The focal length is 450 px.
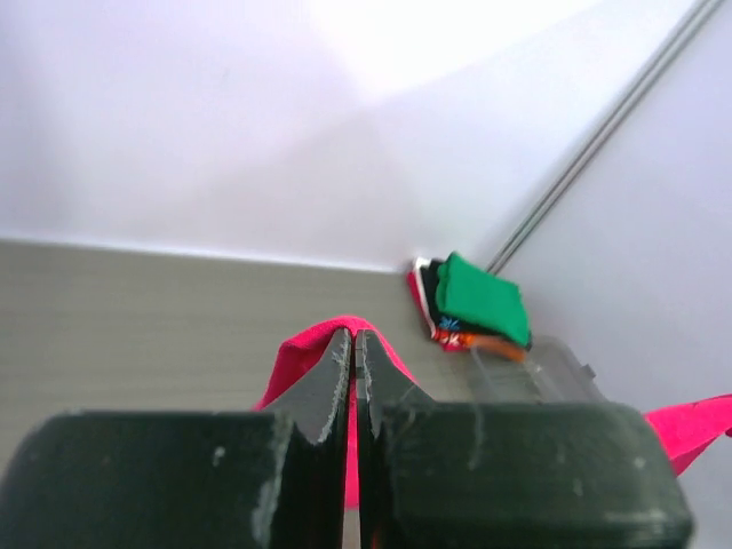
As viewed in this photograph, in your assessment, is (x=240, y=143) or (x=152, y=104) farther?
(x=240, y=143)

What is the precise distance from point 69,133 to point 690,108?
1.106 m

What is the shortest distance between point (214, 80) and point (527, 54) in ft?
1.829

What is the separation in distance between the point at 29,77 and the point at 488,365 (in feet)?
3.254

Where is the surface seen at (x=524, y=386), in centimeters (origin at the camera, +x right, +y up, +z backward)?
(36.7, -25.4, -104.4)

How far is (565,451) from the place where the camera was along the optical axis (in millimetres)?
32

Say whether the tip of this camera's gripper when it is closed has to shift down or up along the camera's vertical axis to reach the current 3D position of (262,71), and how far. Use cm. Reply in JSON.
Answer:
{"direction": "up", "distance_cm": 34.3}

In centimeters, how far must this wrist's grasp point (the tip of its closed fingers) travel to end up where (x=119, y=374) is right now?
66.6

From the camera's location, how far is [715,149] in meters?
0.817

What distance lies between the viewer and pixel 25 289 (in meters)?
0.722

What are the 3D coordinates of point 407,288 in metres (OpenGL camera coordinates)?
(0.102, -0.030, -1.132)

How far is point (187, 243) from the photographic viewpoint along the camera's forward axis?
2.982 feet

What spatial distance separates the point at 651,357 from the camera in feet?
2.954

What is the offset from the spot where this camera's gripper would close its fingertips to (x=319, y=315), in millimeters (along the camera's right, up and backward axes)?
(-96, -62, -795)

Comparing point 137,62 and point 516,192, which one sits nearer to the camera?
point 137,62

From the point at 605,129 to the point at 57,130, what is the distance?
3.459 feet

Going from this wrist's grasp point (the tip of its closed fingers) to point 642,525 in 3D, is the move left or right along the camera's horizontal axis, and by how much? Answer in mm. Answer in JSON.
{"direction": "right", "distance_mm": 21}

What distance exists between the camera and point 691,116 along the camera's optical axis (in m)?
0.856

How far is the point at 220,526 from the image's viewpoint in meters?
0.028

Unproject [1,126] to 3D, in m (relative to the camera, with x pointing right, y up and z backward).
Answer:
(-0.540, 0.223, -0.657)

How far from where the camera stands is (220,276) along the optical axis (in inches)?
35.76

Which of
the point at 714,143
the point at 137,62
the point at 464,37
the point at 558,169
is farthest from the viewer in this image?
the point at 558,169

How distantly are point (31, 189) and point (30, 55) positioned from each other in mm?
227

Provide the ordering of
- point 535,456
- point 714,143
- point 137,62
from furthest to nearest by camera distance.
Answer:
point 714,143
point 137,62
point 535,456

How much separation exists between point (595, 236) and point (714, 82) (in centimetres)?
35.2

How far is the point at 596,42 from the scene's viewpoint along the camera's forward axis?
2.768ft

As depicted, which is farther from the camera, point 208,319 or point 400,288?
point 400,288
